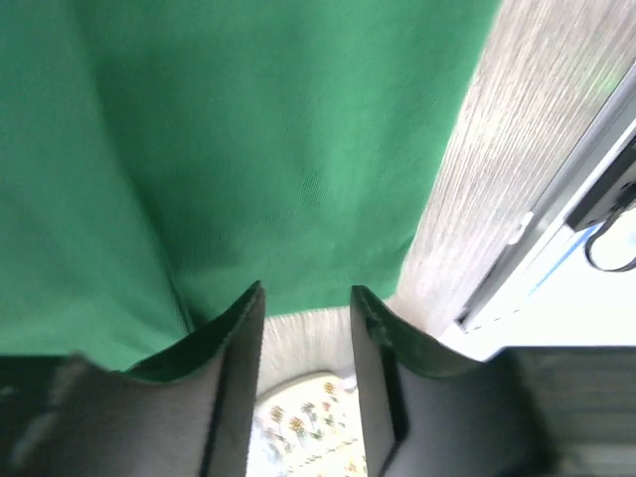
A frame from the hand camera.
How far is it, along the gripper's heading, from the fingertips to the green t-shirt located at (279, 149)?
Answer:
Approx. 1.6cm.
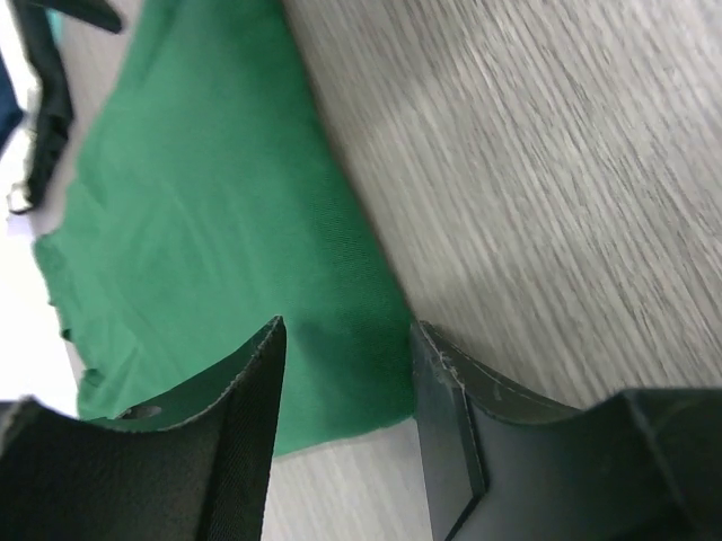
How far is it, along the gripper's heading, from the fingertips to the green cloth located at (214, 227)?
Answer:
Approx. 7.3cm.
